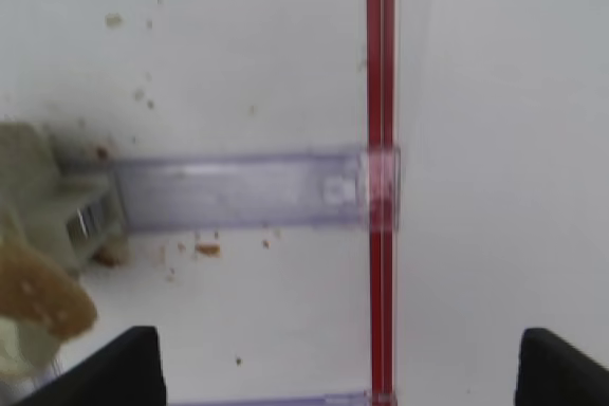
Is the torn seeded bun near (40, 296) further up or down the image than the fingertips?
The torn seeded bun near (40, 296) is further up in the image.
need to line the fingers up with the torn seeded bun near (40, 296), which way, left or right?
My answer: left.
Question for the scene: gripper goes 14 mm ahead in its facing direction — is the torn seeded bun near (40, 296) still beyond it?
yep
